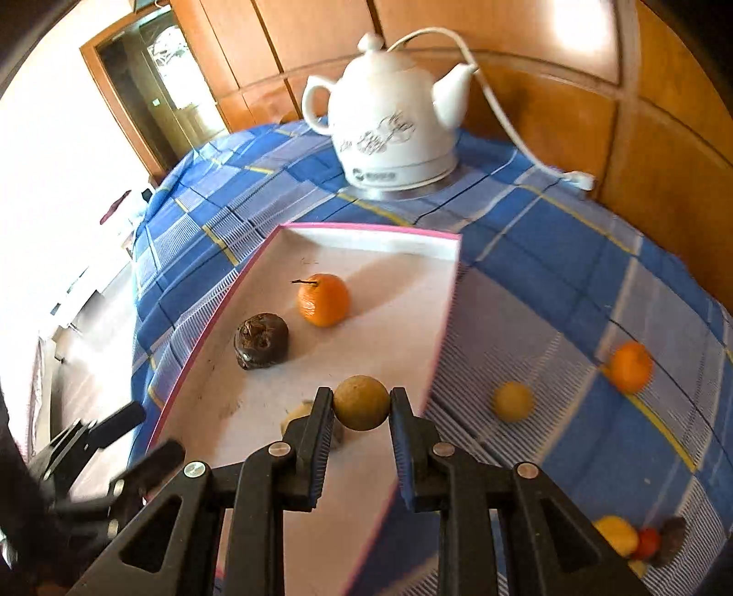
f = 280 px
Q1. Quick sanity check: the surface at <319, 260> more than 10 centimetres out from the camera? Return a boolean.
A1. true

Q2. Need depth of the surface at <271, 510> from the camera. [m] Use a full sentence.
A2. From where the picture was taken, the surface at <271, 510> is about 0.055 metres away.

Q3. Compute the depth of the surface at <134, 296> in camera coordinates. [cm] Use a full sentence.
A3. The camera sees the surface at <134, 296> at a depth of 37.4 centimetres.

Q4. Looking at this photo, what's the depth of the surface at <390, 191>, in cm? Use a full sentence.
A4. From the viewpoint of this photo, the surface at <390, 191> is 30.2 centimetres away.

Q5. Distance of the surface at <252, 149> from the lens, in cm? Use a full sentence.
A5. The surface at <252, 149> has a depth from the camera of 58.1 centimetres.

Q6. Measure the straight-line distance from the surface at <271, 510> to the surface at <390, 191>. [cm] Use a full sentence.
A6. Measured point to point, the surface at <271, 510> and the surface at <390, 191> are 32.0 centimetres apart.

